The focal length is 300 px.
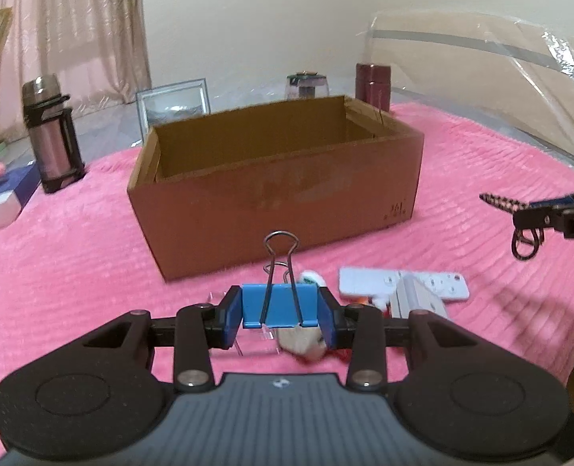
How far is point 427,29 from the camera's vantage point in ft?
3.607

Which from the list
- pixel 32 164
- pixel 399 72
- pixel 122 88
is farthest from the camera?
pixel 122 88

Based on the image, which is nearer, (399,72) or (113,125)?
(113,125)

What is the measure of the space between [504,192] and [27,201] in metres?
1.059

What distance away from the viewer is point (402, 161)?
1.061 feet

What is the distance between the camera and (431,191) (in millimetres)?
464

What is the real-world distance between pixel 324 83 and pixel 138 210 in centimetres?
60.1

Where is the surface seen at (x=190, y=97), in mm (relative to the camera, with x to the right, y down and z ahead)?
(-284, -398, 780)

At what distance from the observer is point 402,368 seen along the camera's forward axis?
0.722 ft

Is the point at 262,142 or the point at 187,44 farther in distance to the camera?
the point at 187,44

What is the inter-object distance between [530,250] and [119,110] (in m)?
2.057

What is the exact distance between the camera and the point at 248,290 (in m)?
0.151

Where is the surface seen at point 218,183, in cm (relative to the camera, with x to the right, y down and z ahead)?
(-6.4, -4.6, 27.1)

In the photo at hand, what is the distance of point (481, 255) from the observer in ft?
1.074

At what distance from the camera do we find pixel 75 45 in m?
1.294

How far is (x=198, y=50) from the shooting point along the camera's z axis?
114.4 cm

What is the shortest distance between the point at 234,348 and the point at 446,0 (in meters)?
1.608

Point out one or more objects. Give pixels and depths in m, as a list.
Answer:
- steel thermos [51,136]: 0.500 m
- open cardboard box [276,191]: 0.296 m
- blue binder clip [280,305]: 0.148 m
- white square night light [420,299]: 0.228 m
- white remote [366,282]: 0.291 m
